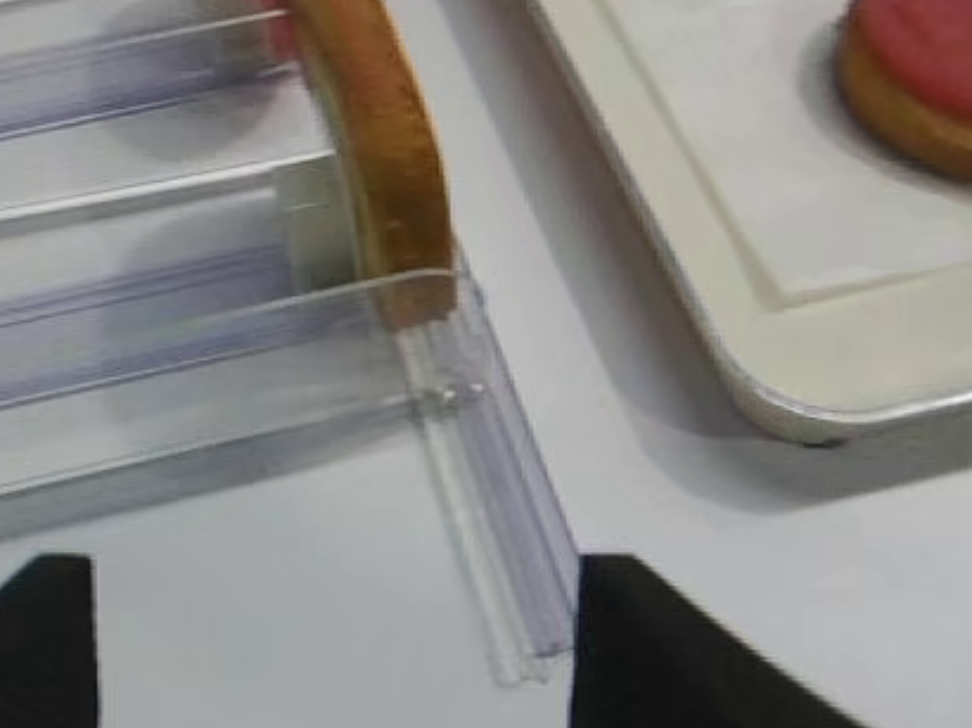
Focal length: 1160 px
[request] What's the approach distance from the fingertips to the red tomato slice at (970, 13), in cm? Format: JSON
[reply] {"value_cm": 27.0}
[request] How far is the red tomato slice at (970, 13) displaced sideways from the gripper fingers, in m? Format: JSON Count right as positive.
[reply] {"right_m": 0.198}
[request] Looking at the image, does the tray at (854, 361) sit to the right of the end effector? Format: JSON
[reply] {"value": true}
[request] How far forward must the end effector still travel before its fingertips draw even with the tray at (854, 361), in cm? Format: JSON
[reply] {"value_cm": 19.6}
